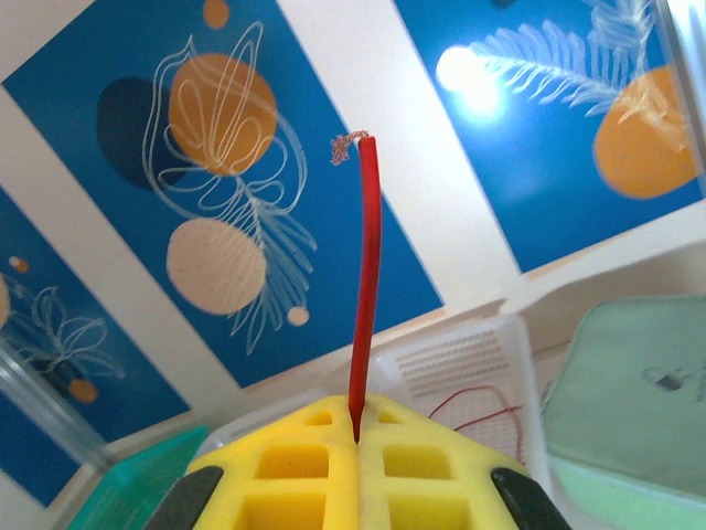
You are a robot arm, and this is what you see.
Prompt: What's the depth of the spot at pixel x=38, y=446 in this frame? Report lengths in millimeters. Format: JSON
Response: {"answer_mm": 848}

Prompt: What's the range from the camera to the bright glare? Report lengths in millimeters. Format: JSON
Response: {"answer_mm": 543}

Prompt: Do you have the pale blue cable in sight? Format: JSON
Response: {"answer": false}

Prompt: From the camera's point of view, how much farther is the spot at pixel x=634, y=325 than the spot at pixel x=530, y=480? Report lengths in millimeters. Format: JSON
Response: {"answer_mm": 440}

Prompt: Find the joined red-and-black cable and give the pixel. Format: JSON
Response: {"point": null}

